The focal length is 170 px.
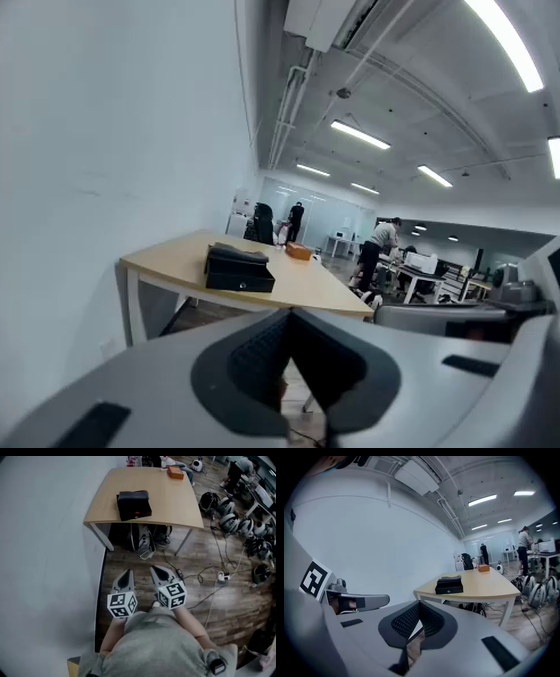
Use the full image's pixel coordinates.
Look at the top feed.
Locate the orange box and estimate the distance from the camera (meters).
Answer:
(299,251), 1.253 meters

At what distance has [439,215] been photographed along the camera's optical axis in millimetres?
3837

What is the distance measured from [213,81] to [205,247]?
0.99m

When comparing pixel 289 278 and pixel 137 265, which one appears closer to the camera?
pixel 137 265

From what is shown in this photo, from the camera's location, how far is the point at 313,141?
15.269 ft

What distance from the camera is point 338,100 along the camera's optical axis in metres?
2.82

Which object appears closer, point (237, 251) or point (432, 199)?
point (237, 251)

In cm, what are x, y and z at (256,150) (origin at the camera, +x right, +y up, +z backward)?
(-51.6, 160.9, -358.4)

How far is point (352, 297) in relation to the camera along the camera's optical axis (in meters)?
0.72

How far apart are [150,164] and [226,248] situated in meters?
0.47

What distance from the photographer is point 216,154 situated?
1358 millimetres

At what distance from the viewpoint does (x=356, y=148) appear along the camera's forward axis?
14.102 ft

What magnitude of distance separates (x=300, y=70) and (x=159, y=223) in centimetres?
219.3

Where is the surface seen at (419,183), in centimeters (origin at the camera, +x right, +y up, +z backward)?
(454.1, 134.6, -458.8)

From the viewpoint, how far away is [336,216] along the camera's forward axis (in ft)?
16.09

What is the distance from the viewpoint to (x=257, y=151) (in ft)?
12.63

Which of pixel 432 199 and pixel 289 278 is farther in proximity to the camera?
pixel 432 199

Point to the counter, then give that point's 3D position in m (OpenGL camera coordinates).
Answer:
(303,289), at (0.100, -0.284, -0.710)

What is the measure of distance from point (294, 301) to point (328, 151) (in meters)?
5.20

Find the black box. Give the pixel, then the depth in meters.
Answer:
[239,267], 0.675 meters
